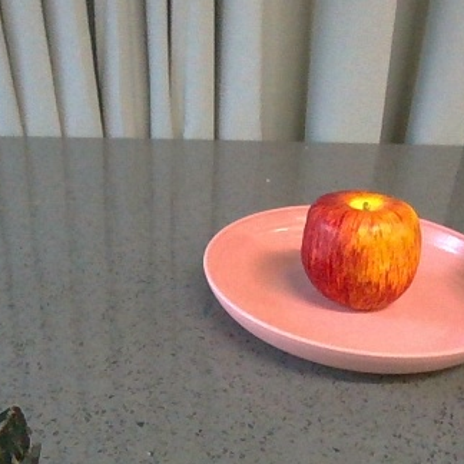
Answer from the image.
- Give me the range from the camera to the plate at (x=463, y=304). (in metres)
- Approximately 0.357 metres
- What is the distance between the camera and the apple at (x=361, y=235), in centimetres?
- Approximately 31.7 centimetres
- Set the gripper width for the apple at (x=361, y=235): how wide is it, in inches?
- Approximately 2.7 inches
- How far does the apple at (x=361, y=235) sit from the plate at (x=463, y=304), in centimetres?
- Approximately 9.3 centimetres
